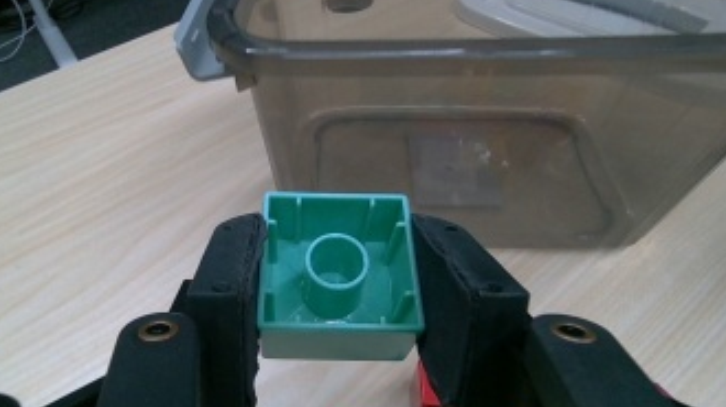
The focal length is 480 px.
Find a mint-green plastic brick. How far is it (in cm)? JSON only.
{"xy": [337, 306], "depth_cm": 9.6}
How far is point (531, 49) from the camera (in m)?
0.154
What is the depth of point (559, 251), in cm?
25.9
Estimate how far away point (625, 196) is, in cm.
21.9
